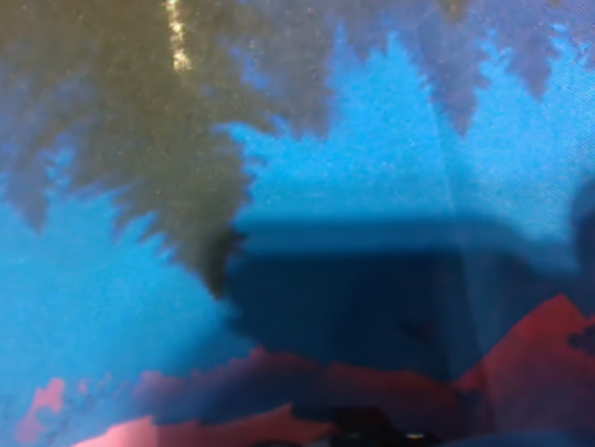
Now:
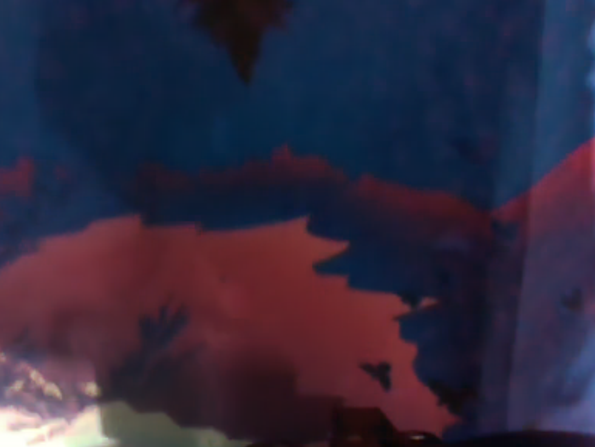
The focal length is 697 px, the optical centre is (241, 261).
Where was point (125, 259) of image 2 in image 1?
out of view
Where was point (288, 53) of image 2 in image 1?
[248, 276]
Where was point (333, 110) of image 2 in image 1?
[294, 314]
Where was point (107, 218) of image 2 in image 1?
[124, 422]
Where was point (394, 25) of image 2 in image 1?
[330, 244]
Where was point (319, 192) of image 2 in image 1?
[296, 382]
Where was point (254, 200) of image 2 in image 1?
[242, 394]
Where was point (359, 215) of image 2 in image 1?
[335, 398]
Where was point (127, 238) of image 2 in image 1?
[142, 437]
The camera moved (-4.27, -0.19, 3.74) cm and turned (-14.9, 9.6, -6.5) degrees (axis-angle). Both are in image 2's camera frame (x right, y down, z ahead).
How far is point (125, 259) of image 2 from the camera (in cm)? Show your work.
In image 1: out of view, so can't triangulate
Depth by eye ≈ 18.9 cm
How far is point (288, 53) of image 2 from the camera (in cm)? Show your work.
In image 1: (248, 276)
Lens distortion: small
Without the rotation = (248, 276) rotated by (14.9, -9.6, 6.5) degrees = (137, 84)
Parallax in x = 137 - 288 = -151 px
Pixels from centre = 137 - 241 = -104 px
Depth = (focal length · move right - pixels from centre · move ahead) / parallax = (697 · (-4.27) - (-104) · 3.74) / (-151) = (-2976.19 - (-388.96)) / (-151) = -2587.23 / (-151) = 17.1 cm
